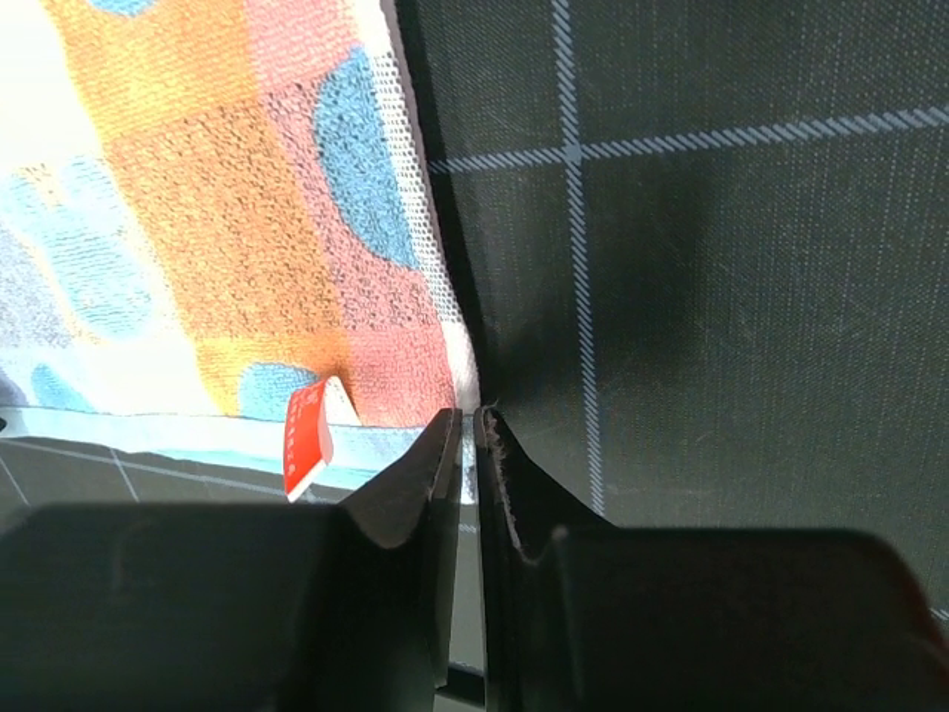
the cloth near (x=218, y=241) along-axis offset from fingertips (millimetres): 42
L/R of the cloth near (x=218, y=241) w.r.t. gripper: left
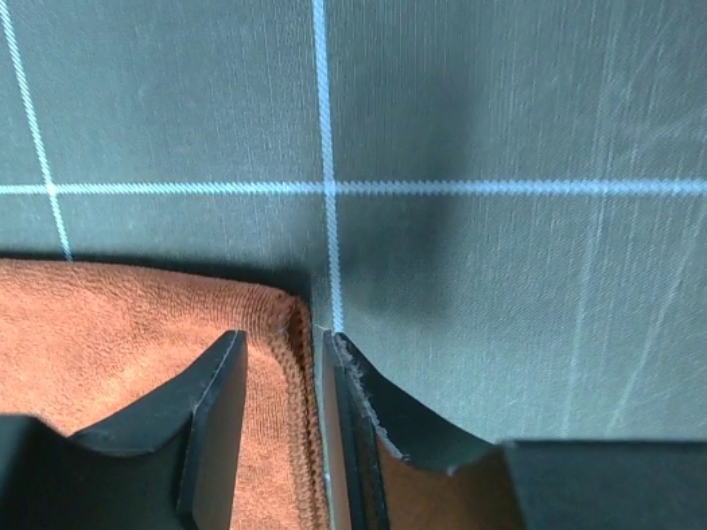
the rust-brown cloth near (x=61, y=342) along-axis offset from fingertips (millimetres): 32
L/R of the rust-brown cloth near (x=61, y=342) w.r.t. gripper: left
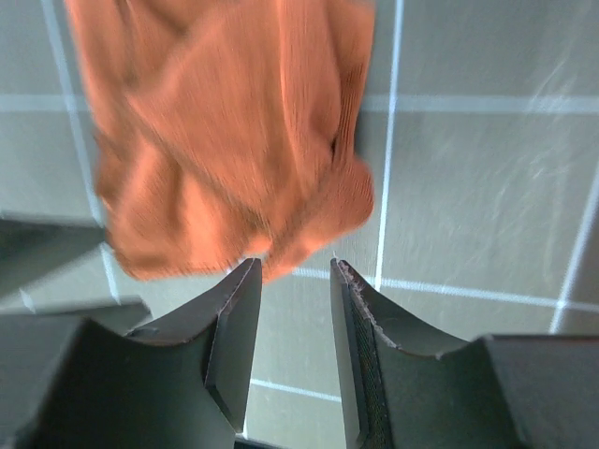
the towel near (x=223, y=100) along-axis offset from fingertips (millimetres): 61
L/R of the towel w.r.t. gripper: left
